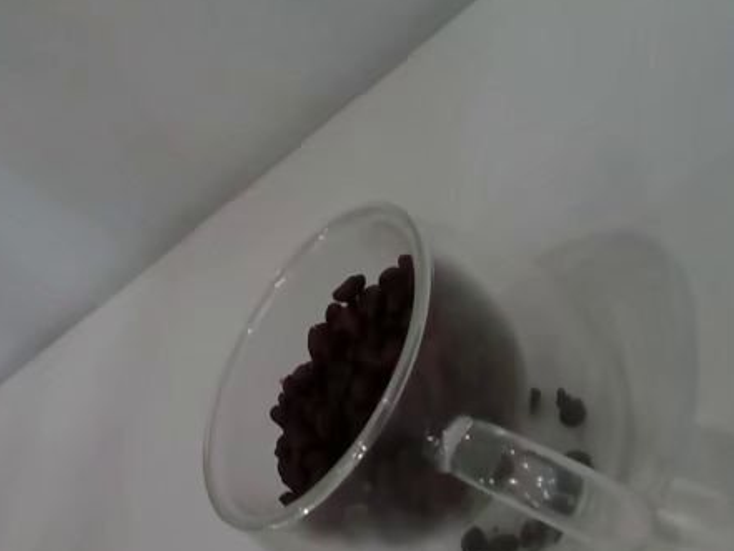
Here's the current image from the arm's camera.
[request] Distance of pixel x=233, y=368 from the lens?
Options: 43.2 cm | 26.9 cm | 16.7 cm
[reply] 26.9 cm
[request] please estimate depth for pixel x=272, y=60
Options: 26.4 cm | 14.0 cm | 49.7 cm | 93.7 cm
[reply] 49.7 cm
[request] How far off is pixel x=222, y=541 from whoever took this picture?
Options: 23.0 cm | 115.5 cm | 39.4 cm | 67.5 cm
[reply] 39.4 cm
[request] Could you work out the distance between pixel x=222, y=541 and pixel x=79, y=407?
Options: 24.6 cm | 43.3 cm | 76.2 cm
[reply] 24.6 cm
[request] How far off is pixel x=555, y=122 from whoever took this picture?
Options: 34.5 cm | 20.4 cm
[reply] 34.5 cm
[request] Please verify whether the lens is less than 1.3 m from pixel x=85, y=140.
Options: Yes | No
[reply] Yes
